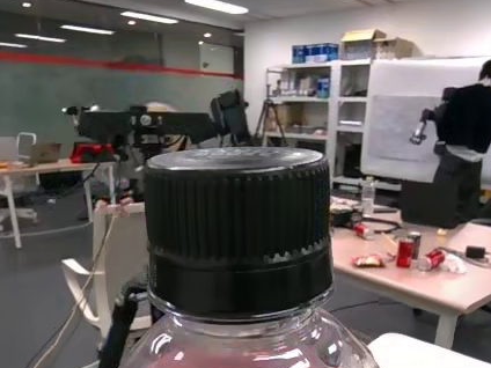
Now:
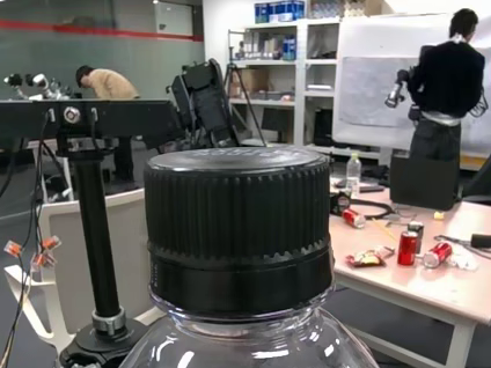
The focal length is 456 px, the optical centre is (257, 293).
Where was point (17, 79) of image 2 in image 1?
[74, 109]
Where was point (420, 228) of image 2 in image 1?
[418, 237]
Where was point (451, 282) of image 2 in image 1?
[441, 282]
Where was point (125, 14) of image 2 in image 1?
[172, 53]
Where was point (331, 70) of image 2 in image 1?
[362, 107]
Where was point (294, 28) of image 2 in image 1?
[328, 68]
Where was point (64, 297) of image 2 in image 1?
[110, 286]
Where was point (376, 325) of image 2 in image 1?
hidden
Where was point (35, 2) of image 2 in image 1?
[93, 43]
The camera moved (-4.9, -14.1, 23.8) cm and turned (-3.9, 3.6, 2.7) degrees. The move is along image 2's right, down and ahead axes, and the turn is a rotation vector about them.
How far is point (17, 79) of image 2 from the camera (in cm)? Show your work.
Match in image 1: (74, 109)
Lens distortion: small
Without the rotation = (74, 109) rotated by (3.9, -3.6, -2.7) degrees = (24, 76)
Shift in x = 24 - 17 = 7 px, too small to triangulate
Depth by eye ~ 487.2 cm
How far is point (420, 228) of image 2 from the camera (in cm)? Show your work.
Match in image 1: (418, 237)
Lens distortion: small
Without the rotation = (418, 237) rotated by (3.9, -3.6, -2.7) degrees = (385, 200)
Shift in x = 385 - 420 = -35 px
Pixels from centre = 385 - 257 = 128 px
Depth = (focal length * move right - pixels from centre * move ahead) / shift = (456 * (-4.9) - 128 * 23.8) / (-35) = (-2234.4 - 3046.4) / (-35) = -5280.8 / (-35) = 150.9 cm
